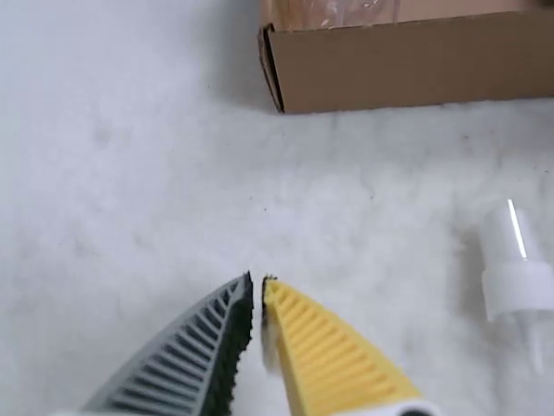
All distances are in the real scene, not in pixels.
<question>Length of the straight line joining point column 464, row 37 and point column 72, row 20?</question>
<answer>21.2 cm</answer>
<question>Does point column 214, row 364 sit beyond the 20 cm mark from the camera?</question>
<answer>Nope</answer>
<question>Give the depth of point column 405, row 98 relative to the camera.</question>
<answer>18.4 cm</answer>
